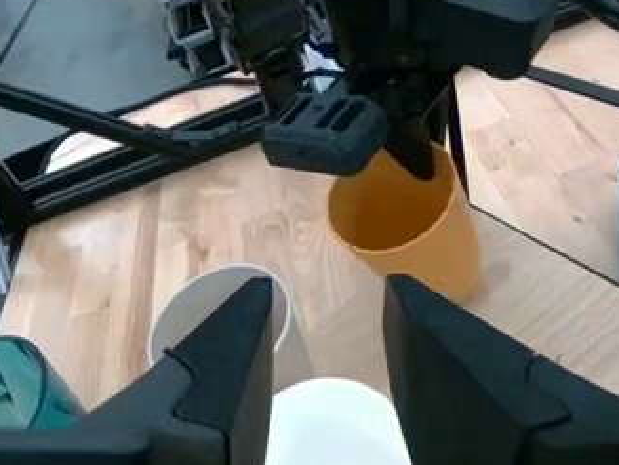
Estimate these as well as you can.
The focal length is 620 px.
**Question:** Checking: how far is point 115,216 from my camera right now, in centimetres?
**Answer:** It's about 69.6 cm away.

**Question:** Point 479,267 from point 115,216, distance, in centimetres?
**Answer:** Roughly 44.3 cm in a straight line.

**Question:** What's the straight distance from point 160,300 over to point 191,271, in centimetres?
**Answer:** The distance is about 3.9 cm.

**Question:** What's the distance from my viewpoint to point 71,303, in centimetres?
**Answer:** 61.2 cm or so.

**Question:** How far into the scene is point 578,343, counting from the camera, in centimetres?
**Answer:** Somewhere near 37.4 cm.

